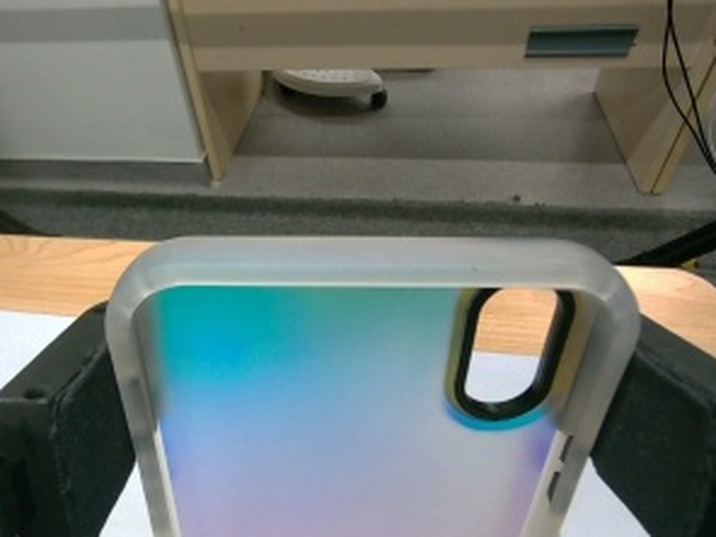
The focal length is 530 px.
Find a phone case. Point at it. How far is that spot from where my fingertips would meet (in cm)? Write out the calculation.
Where the fingertips would meet: at (349, 319), depth ~ 11.2 cm
Phone case: at (332, 472), depth ~ 8.0 cm
Forward = object depth - fingertip depth = 8.0 - 11.2 = -3.2 cm
Right of the fingertips ~ -0.5 cm
Down from the fingertips ~ 2.2 cm
Straight-line distance = sqrt(forward**2 + right**2 + down**2) = sqrt((-3.2)**2 + (-0.5)**2 + 2.2**2) = 3.9 cm
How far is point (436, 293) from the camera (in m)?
0.07
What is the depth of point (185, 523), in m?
0.09
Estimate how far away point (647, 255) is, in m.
1.12
